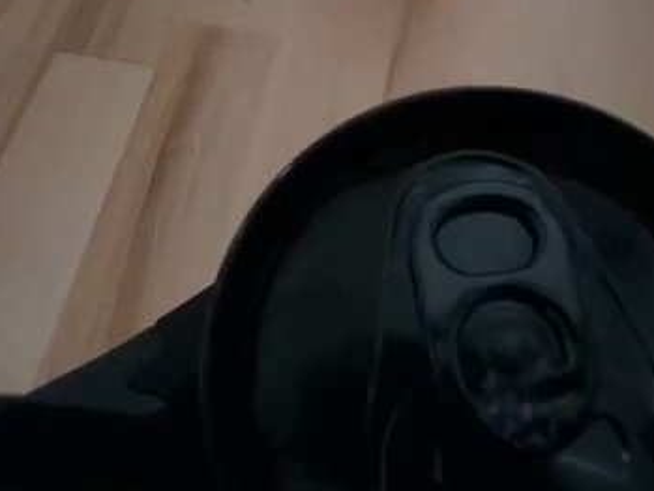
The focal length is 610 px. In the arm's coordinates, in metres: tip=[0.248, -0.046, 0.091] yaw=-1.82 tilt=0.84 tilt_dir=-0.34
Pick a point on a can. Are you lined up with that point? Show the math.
Can: at (505, 300)
Spot straight below the gripper: (442, 282)
Gap right in the picture ≈ 0.002 m
Gap up in the picture ≈ -0.014 m
Picture right, in the arm's axes = (cos(yaw), sin(yaw)) = (cos(-1.82), sin(-1.82)) = (-0.247, -0.969)
Picture up, in the arm's axes = (-sin(yaw), cos(yaw)) = (0.969, -0.247)
Move = gap right × picture right + gap up × picture up = 0.002 × (-0.247, -0.969) + (-0.014) × (0.969, -0.247) = (-0.014, 0.002) m
Target = tip + move = (0.248, -0.046) + (-0.014, 0.002) = (0.234, -0.044) m
Distance to move = √((-0.014)² + 0.002²) = 0.014 m
Lined up (within 0.02 m)? 0.014 < 0.02, so yes
